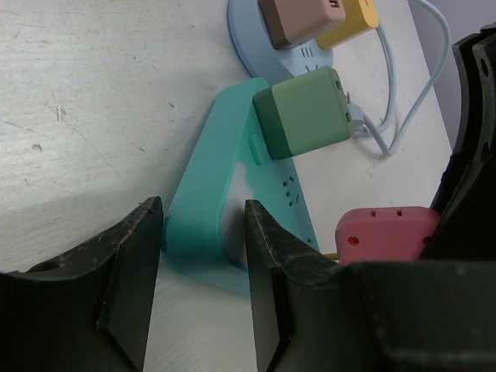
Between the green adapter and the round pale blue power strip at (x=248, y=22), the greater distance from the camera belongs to the round pale blue power strip.
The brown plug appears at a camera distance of 208 mm.
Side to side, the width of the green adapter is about 47 mm.
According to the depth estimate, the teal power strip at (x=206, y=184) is 151 mm from the camera.
